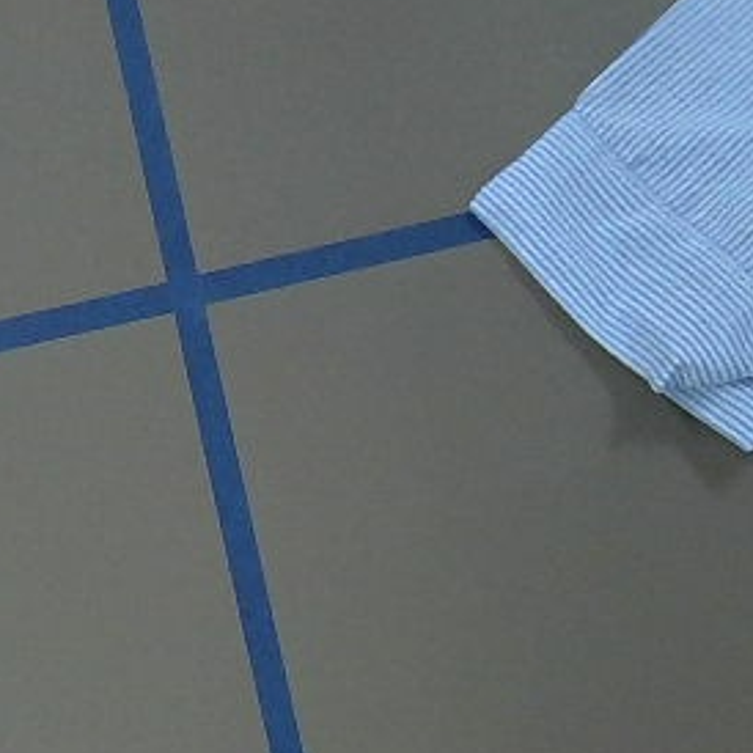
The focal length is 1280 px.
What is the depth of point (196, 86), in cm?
40.7
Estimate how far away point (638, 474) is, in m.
0.394
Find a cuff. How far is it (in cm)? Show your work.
Pixel: (649, 287)
Endpoints: (602, 342), (703, 237)
Span in the image = √((703 − 602)² + (342 − 237)²) = 146 px
Physical span ≈ 4.4 cm
Depth = focal length × physical span ÷ span in the image = 1280 × 4.4 ÷ 146 = 38.6 cm
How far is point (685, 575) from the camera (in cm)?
39.1
